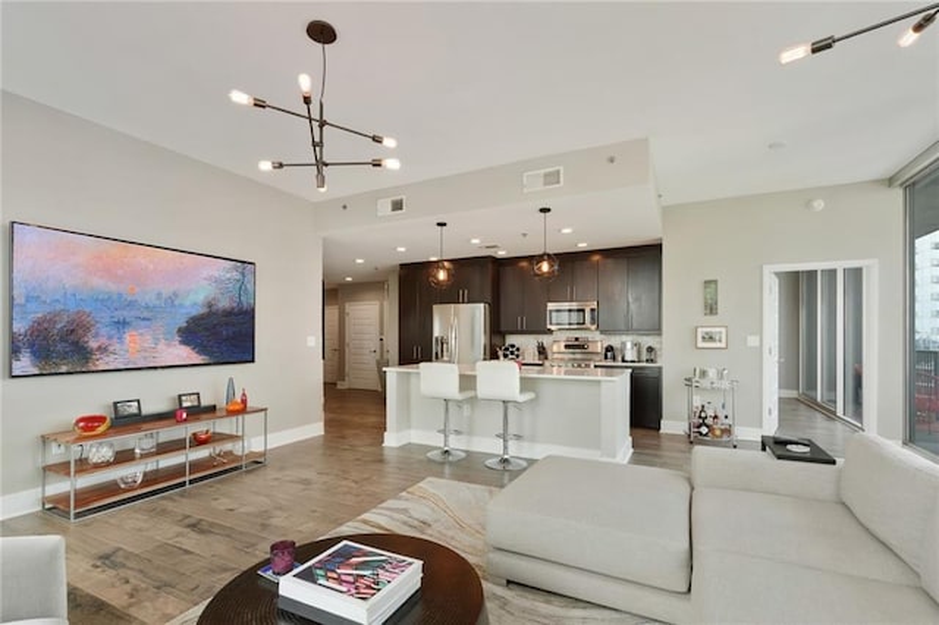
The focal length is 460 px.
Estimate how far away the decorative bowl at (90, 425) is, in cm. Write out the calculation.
Edges: (73, 427), (110, 423)
Actual span: about 28.2 cm
Span in pixels = sqrt((110 - 73)^2 + (427 - 423)^2) = 37 px
Depth = focal length * actual span / span in pixels = 460 * 28.2 / 37 = 350.6 cm
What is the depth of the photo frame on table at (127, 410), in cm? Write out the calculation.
Edges: (112, 410), (141, 407)
Actual span: about 24.6 cm
Span in pixels = sqrt((141 - 112)^2 + (410 - 407)^2) = 29 px
Depth = focal length * actual span / span in pixels = 460 * 24.6 / 29 = 390.2 cm
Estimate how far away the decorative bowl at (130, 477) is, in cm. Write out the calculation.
Edges: (116, 482), (144, 472)
Actual span: about 23.8 cm
Span in pixels = sqrt((144 - 116)^2 + (482 - 472)^2) = 30 px
Depth = focal length * actual span / span in pixels = 460 * 23.8 / 30 = 364.9 cm
